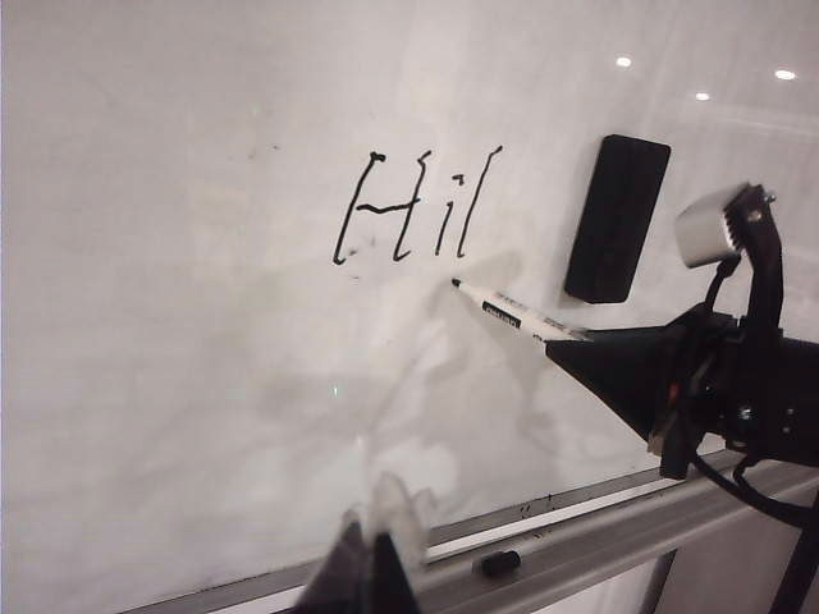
**Question:** Hey, is the whiteboard at pixel column 218, row 384 within 10 cm of your fingertips right now? Return a boolean.
**Answer:** false

**Question:** Teleop check — nudging the hand 18 cm forward, would it still be short of the black eraser at pixel column 630, row 169? Return a boolean.
**Answer:** true

**Question:** From the jaws, how far left or right is the black eraser at pixel column 630, row 169?
**Answer:** right by 15.7 cm

